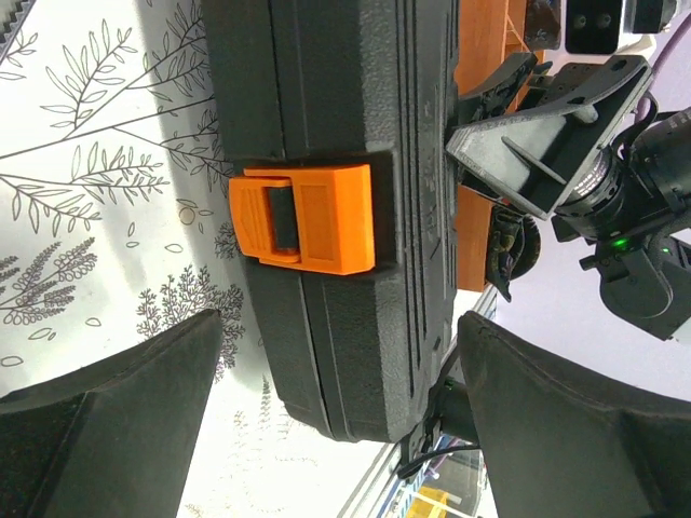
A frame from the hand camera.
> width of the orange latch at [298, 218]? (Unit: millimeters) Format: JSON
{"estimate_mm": 35}
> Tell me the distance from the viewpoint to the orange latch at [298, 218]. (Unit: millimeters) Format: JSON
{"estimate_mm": 140}
